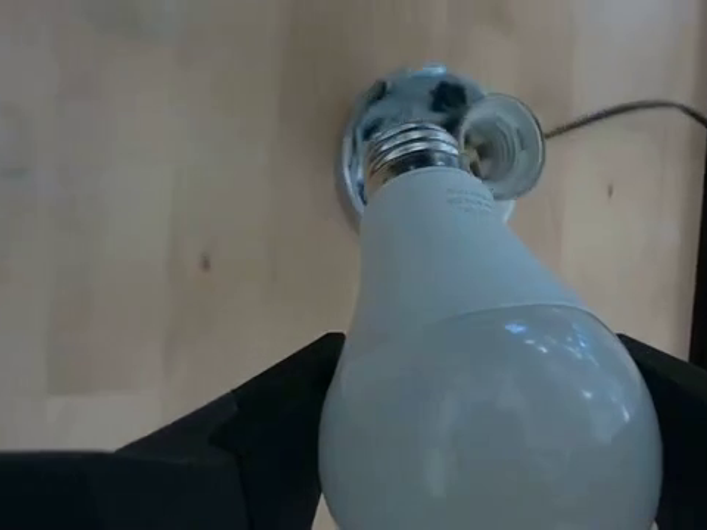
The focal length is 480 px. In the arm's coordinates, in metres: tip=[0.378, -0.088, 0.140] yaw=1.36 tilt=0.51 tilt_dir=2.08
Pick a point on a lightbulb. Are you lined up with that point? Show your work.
Lightbulb: at (489, 354)
Where the gripper would land: (337, 295)
Gap right in the picture ≈ -0.017 m, after correcting for the viewing angle (in raw pixels, the point is right of the landing spot)
Gap up in the picture ≈ 0.007 m, after correcting for the viewing angle (in raw pixels, the point is below the landing spot)
Picture right, in the arm's axes = (cos(yaw), sin(yaw)) = (cos(1.36), sin(1.36)) = (0.209, 0.978)
Picture up, in the arm's axes = (-sin(yaw), cos(yaw)) = (-0.978, 0.209)
Move = gap right × picture right + gap up × picture up = -0.017 × (0.209, 0.978) + 0.007 × (-0.978, 0.209) = (-0.010, -0.015) m
Target = tip + move = (0.378, -0.088) + (-0.010, -0.015) = (0.368, -0.103) m
Distance to move = √((-0.010)² + (-0.015)²) = 0.018 m
Lined up (within 0.02 m)? 0.018 < 0.02, so yes
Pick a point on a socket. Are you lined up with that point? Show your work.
Socket: at (497, 140)
Where the gripper would land: (337, 295)
Gap right in the picture ≈ 0.049 m
Gap up in the picture ≈ 0.067 m
Picture right, in the arm's axes = (cos(yaw), sin(yaw)) = (cos(1.36), sin(1.36)) = (0.209, 0.978)
Picture up, in the arm's axes = (-sin(yaw), cos(yaw)) = (-0.978, 0.209)
Move = gap right × picture right + gap up × picture up = 0.049 × (0.209, 0.978) + 0.067 × (-0.978, 0.209) = (-0.055, 0.062) m
Target = tip + move = (0.378, -0.088) + (-0.055, 0.062) = (0.323, -0.026) m
Distance to move = √((-0.055)² + 0.062²) = 0.083 m
Lined up (within 0.02 m)? 0.083 ≥ 0.02, so no
